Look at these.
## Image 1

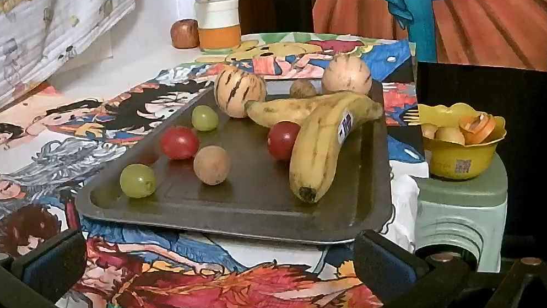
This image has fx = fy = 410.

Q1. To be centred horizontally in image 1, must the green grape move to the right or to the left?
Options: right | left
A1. right

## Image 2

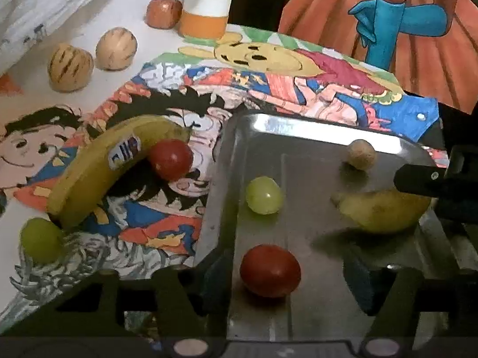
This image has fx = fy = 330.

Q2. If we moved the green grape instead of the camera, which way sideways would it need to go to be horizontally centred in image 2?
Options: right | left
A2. right

